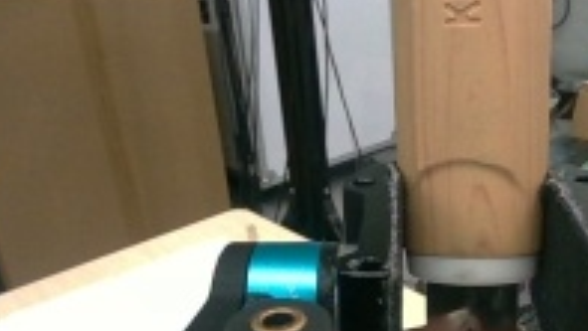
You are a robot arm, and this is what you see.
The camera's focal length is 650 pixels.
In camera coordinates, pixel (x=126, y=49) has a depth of 207.0 cm.
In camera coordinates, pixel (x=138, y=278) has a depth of 77.4 cm.
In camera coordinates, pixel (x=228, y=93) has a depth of 229.4 cm.
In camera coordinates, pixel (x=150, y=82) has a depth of 212.6 cm.
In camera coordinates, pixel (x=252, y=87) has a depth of 191.3 cm.
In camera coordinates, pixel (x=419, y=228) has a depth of 10.2 cm.
